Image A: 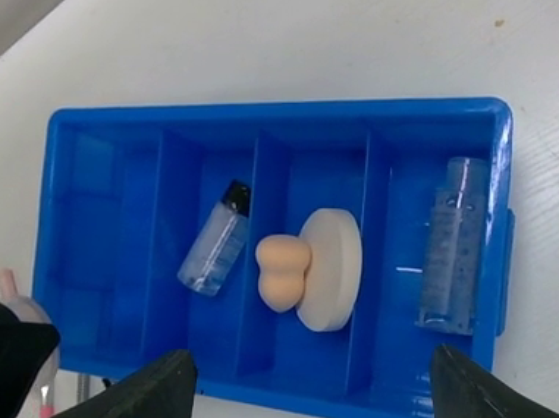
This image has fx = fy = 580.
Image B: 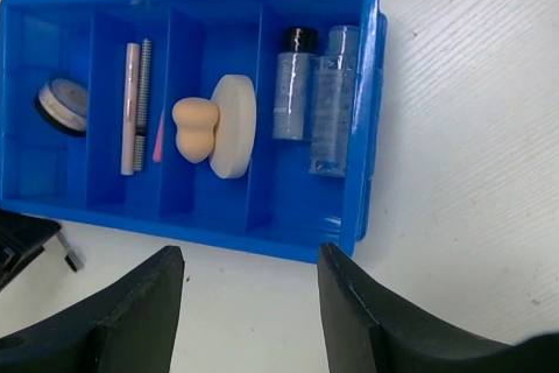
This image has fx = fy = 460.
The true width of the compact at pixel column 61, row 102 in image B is 4.7 cm.
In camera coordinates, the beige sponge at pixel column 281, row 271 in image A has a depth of 40.8 cm.
